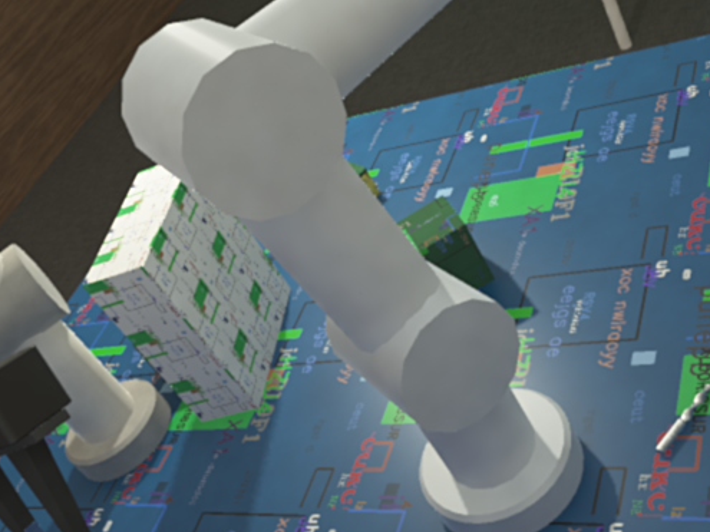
- camera-to-surface at (194, 266) distance: 91.4 centimetres
- deeper of the surface at (555, 469) and the box at (191, 294): The box at (191, 294)
- farther from lens, the surface at (287, 294) or the surface at (575, 440): The surface at (287, 294)
- depth reading for the surface at (438, 353): 60.3 centimetres
- estimated depth of the surface at (482, 198): 102.7 centimetres
- lens-to-surface at (132, 370) distance: 110.5 centimetres
